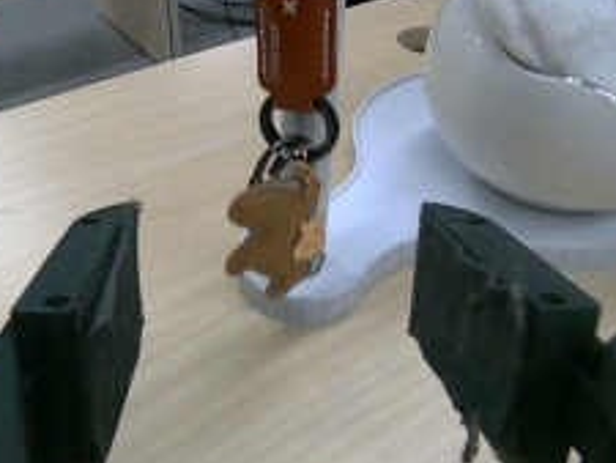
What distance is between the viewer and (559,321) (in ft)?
0.250

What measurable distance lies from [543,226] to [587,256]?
0.071 ft

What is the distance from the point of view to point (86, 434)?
2.89 inches

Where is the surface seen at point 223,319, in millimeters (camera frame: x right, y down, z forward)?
(-36, 37, 250)

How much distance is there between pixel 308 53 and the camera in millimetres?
181

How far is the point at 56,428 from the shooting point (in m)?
0.073

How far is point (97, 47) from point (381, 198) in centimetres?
165.4

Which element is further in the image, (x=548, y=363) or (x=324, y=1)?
(x=324, y=1)

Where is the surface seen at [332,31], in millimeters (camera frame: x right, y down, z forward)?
(7, -61, 181)

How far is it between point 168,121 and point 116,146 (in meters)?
0.038

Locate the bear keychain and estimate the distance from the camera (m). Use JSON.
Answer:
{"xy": [277, 236], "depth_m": 0.216}

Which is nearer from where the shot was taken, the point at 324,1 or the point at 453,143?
the point at 324,1

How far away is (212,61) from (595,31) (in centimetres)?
26.6

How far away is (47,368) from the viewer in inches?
2.77

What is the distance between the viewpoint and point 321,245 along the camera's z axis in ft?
0.800

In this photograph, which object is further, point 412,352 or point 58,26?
point 58,26

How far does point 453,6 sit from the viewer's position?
261mm

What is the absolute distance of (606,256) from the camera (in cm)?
28.0
